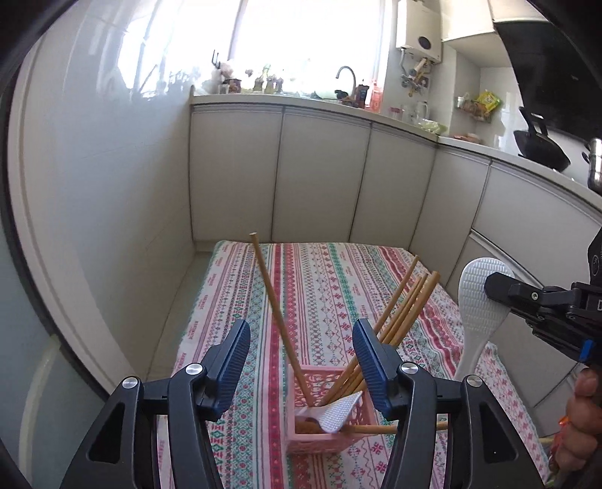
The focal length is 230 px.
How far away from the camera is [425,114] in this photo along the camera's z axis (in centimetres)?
120.4

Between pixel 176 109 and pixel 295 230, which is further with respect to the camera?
pixel 295 230

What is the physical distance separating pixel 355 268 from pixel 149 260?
23.97 inches

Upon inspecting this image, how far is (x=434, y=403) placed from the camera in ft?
0.184

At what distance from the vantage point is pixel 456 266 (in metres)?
0.911

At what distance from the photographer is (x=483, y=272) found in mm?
129

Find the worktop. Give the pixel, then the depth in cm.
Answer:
(320, 271), 55.0 cm

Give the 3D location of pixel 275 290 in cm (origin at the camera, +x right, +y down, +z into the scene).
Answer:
(-5.5, 5.3, 47.3)

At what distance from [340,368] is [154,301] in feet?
2.212

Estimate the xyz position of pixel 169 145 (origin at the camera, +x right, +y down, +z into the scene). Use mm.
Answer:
(-470, -418, 642)

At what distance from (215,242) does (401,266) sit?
2.883 ft

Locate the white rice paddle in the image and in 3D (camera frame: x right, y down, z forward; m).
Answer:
(480, 301), at (0.123, 0.026, 0.125)

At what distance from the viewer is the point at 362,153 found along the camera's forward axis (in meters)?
0.968

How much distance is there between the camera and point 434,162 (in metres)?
1.018

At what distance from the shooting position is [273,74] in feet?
3.819

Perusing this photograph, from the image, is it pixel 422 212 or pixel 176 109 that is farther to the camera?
pixel 422 212

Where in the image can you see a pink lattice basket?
(320, 444)

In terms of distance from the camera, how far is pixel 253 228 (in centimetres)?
110.2

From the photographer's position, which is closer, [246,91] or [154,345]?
[154,345]

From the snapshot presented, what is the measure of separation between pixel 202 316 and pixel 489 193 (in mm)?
1065
